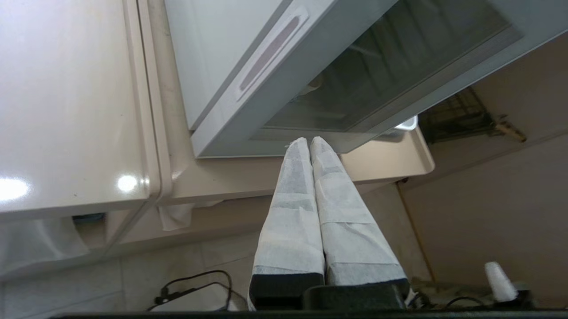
Q1. i need the depth for the spot at [137, 95]
Use cm.
A1. 45.5 centimeters.

Q2. i need the depth for the spot at [460, 205]
Use cm.
A2. 214.2 centimeters.

Q3. i need the depth for the spot at [109, 21]
Use cm.
A3. 50.5 centimeters.

